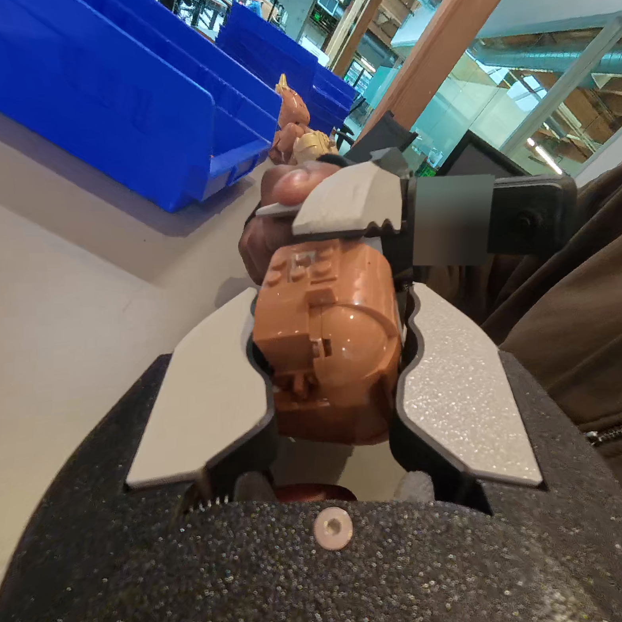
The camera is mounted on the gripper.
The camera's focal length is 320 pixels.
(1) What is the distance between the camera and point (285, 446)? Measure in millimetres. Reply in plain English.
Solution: In this image, the depth of point (285, 446) is roughly 182 millimetres.
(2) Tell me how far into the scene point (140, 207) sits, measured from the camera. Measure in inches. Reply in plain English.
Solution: Point (140, 207) has a depth from the camera of 10 inches.
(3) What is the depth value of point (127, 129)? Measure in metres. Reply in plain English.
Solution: Along the camera's viewing axis, point (127, 129) is 0.24 metres out.
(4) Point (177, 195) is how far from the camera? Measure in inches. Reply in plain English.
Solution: From the viewpoint of this photo, point (177, 195) is 11 inches away.
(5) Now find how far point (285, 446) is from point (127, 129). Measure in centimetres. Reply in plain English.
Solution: Going straight from point (127, 129) to point (285, 446) covers 25 centimetres.
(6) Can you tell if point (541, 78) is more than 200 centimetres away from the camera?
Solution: Yes.
